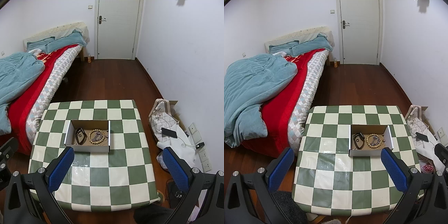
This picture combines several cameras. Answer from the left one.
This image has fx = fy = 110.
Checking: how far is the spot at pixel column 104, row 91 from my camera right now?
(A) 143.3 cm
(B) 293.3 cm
A
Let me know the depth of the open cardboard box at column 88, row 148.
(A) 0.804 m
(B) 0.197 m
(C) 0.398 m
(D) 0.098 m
C
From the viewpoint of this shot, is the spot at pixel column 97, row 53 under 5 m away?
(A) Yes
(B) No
A
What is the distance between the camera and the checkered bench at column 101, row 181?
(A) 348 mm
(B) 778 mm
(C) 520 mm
A
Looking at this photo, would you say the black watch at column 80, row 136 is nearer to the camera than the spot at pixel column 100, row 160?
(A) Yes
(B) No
B
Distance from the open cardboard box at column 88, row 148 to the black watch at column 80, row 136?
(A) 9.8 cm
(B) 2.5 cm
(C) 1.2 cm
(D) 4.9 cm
A
